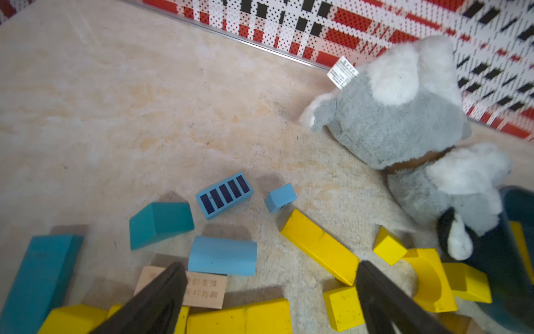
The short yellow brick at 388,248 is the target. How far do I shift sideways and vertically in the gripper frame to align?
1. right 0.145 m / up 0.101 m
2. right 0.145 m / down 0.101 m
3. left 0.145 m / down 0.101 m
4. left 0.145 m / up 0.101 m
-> 2
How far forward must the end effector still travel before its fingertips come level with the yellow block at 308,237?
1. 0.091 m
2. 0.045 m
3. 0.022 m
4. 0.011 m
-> 1
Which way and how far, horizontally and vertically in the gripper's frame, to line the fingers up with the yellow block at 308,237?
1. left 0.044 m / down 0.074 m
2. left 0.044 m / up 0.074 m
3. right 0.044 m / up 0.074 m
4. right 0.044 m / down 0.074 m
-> 4
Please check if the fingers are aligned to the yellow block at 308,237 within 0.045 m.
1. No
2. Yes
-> 1
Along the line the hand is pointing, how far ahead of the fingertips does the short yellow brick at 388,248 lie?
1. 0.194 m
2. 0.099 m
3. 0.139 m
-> 2
